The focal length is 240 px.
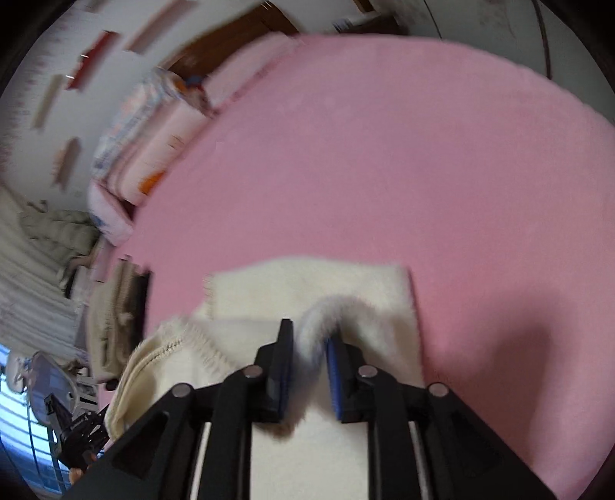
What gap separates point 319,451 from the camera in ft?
0.47

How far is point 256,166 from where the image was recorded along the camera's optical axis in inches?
17.17

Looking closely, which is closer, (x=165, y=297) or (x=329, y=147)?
(x=329, y=147)

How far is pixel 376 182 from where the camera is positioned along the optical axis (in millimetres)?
250

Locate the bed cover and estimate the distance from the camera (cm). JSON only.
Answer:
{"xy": [384, 173], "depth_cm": 24.9}

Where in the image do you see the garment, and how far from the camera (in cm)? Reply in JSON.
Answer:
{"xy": [307, 285], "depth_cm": 23.0}

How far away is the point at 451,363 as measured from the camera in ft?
0.45

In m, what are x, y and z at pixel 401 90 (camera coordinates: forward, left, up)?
(0.300, -0.161, 0.298)

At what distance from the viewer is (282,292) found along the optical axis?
0.792 feet

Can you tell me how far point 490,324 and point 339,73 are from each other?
25.02 inches

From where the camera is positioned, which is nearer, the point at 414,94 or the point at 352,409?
the point at 352,409

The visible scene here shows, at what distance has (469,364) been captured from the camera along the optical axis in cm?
13.0

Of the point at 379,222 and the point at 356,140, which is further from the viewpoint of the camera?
the point at 356,140

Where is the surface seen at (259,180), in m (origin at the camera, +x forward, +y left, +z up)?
(0.399, 0.087, 0.151)

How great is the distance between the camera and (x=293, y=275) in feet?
0.80

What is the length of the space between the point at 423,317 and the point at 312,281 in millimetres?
109

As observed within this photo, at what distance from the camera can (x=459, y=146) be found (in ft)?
0.67

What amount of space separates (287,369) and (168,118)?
3.987ft

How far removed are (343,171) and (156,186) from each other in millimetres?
1143
